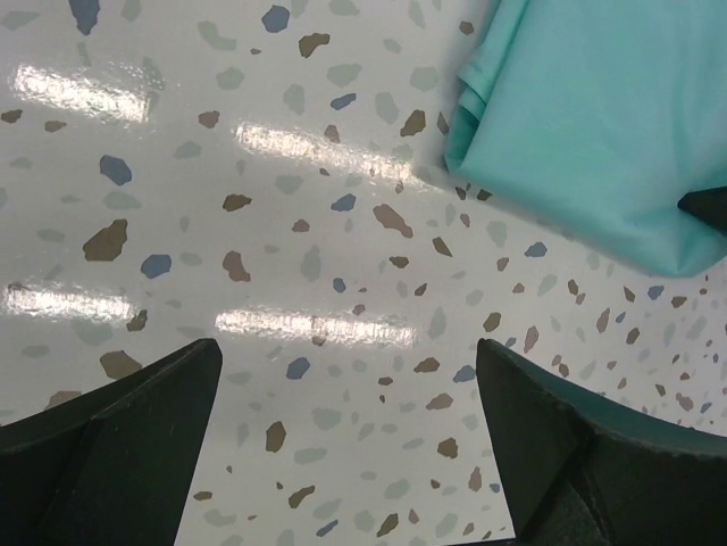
How far do the fingertips need to slide left or right to match up with the turquoise cloth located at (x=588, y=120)? Roughly is fine.
Answer: 6 inches right
How far forward of the tool tip is the turquoise cloth, along the tool axis? Roughly is fine.
Answer: 7 inches
